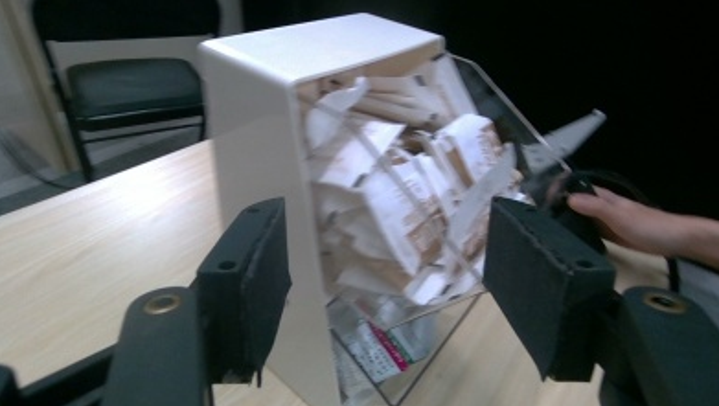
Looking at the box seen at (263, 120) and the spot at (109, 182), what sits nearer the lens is the box seen at (263, 120).
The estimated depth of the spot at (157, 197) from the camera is 47.2 centimeters.
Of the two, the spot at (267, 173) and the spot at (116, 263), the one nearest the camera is the spot at (267, 173).
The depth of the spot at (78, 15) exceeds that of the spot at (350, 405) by 64.9 centimeters.
